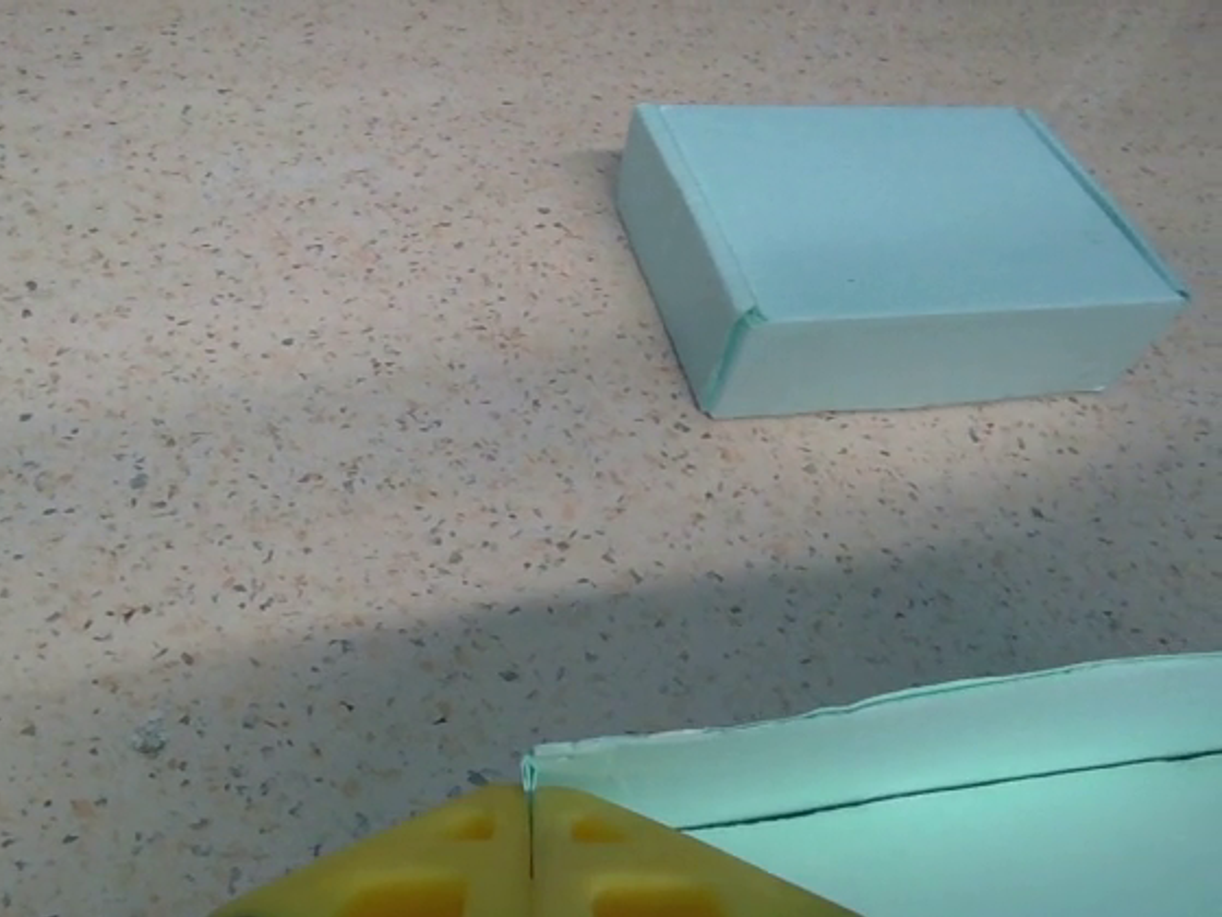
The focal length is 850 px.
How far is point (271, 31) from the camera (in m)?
0.351
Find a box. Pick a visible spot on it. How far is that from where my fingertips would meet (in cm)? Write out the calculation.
Where the fingertips would meet: pixel (535, 835), depth: about 9.3 cm
Box: pixel (841, 256), depth: about 24.7 cm
Ahead = object depth - fingertip depth = 24.7 - 9.3 = 15.4 cm
Right of the fingertips: about 9.2 cm
Down from the fingertips: about -11.2 cm
Straight-line distance = sqrt(ahead^2 + right^2 + down^2) = sqrt(15.4^2 + 9.2^2 + (-11.2)^2) = 21.1 cm
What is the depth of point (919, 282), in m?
0.245
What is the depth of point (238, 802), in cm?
18.2
